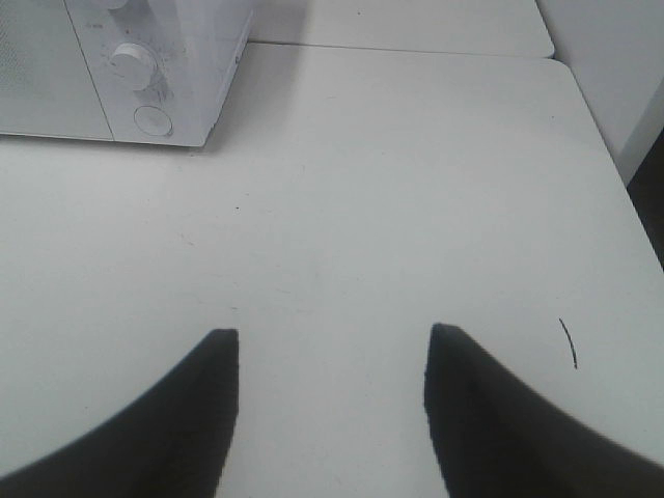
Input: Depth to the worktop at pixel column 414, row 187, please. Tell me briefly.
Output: The depth of the worktop at pixel column 414, row 187 is 52.2 cm.
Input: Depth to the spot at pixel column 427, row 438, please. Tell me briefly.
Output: The depth of the spot at pixel column 427, row 438 is 35.9 cm.
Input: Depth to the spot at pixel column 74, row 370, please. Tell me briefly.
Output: The depth of the spot at pixel column 74, row 370 is 38.5 cm.
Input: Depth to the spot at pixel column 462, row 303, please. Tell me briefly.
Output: The depth of the spot at pixel column 462, row 303 is 43.2 cm.
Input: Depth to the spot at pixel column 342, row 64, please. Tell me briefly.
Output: The depth of the spot at pixel column 342, row 64 is 66.9 cm.
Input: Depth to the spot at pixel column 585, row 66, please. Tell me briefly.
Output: The depth of the spot at pixel column 585, row 66 is 63.4 cm.
